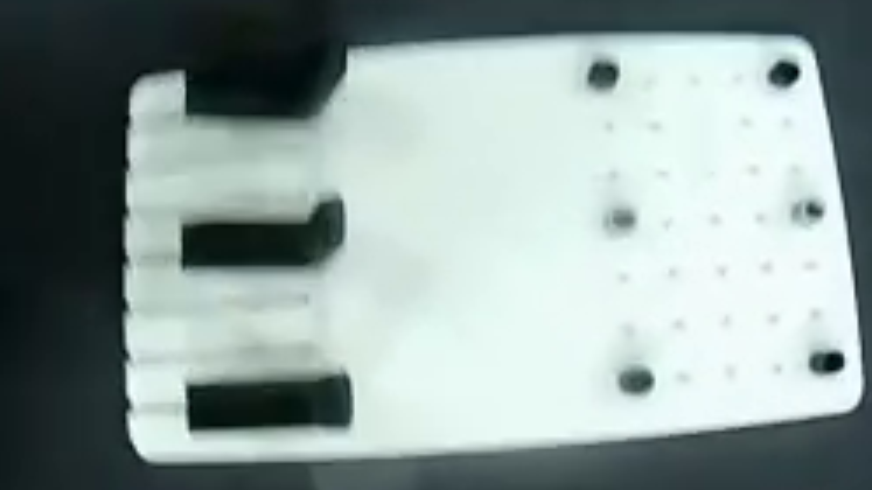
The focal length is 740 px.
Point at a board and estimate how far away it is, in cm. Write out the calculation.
Position in the image: (537, 250)
Edges: (473, 38), (499, 450)
Size in pixels = √((499 - 473)² + (450 - 38)²) = 413 px
True size ≈ 16.4 cm
Depth = focal length · true size / size in pixels = 740 · 16.4 / 413 = 29.4 cm
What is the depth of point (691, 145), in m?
0.281
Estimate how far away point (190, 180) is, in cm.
28.5
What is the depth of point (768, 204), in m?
0.278
